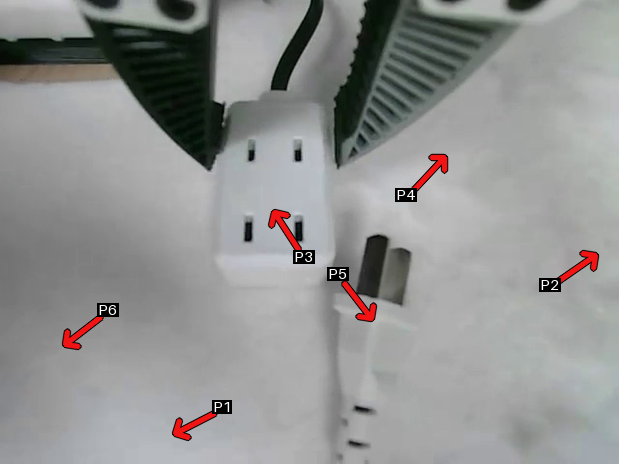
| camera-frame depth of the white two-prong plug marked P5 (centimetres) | 10.6 |
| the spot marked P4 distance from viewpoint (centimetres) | 12.7 |
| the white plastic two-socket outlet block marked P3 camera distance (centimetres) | 10.4 |
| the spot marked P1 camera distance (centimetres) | 9.6 |
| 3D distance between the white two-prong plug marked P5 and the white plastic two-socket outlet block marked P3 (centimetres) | 3.5 |
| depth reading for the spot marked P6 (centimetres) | 10.4 |
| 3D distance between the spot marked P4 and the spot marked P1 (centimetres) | 9.9 |
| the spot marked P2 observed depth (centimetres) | 11.4 |
